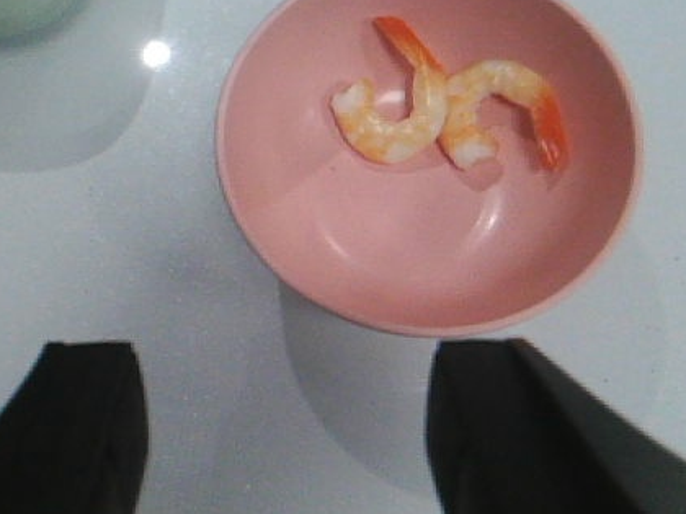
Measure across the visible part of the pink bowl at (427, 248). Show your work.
Actual size ≈ 13.1 cm
Edge pixels: (240, 52), (614, 238)
Apparent size = sqrt((614 - 240)^2 + (238 - 52)^2) = 418 px
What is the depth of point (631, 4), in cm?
33.9
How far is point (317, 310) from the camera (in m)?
0.30
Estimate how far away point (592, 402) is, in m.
0.09
